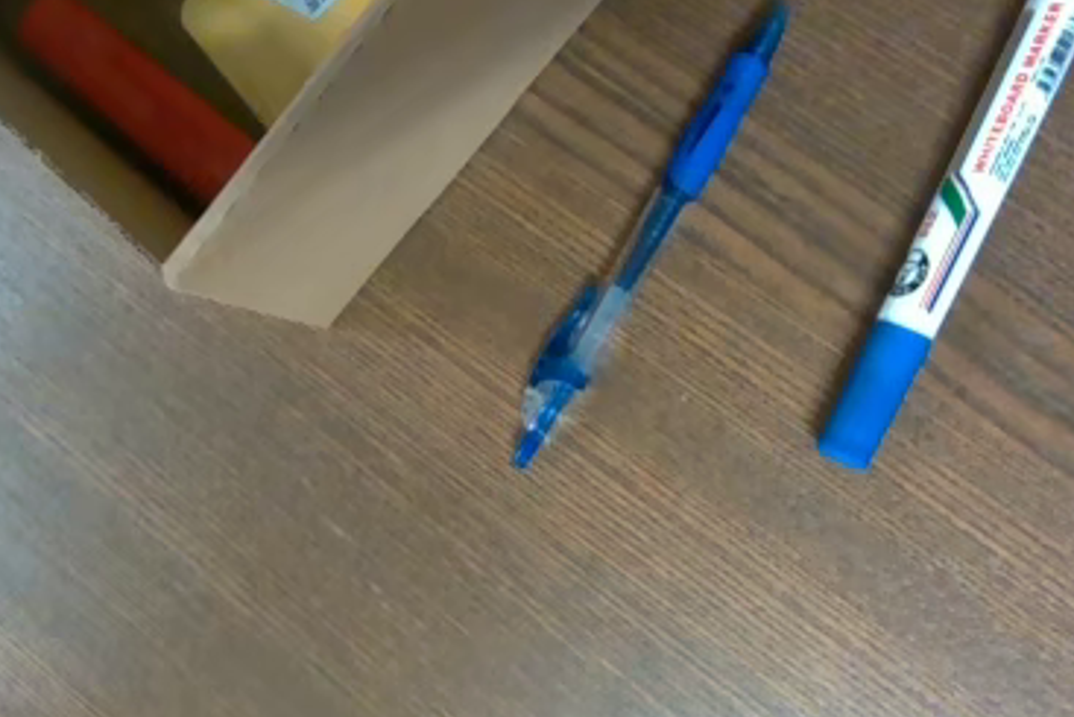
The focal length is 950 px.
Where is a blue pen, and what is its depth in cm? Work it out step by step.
Position in the image: (577, 343)
Opposite edges: (516, 449), (781, 8)
Span in the image = sqrt((781 - 516)**2 + (449 - 8)**2) = 514 px
True span ~ 14.2 cm
Depth = focal length * true span / span in the image = 950 * 14.2 / 514 = 26.2 cm
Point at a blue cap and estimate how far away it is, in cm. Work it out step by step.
Position in the image: (896, 346)
Opposite edges: (840, 463), (906, 329)
Span in the image = sqrt((906 - 840)**2 + (463 - 329)**2) = 149 px
True span ~ 3.8 cm
Depth = focal length * true span / span in the image = 950 * 3.8 / 149 = 24.2 cm
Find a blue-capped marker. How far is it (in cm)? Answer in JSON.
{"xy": [1066, 1], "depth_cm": 23.4}
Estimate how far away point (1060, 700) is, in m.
0.248
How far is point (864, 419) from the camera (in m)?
0.247
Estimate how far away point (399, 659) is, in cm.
28.9
